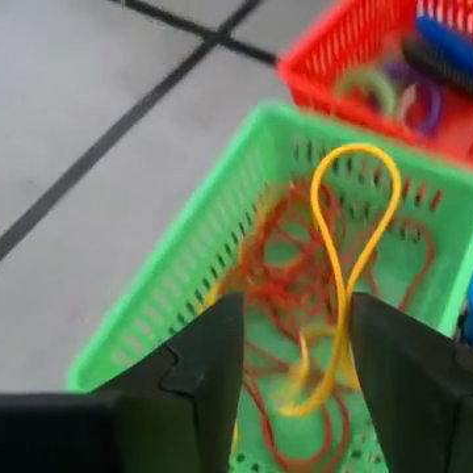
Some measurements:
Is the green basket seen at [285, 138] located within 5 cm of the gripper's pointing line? yes
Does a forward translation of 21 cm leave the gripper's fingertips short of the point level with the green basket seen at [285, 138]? no
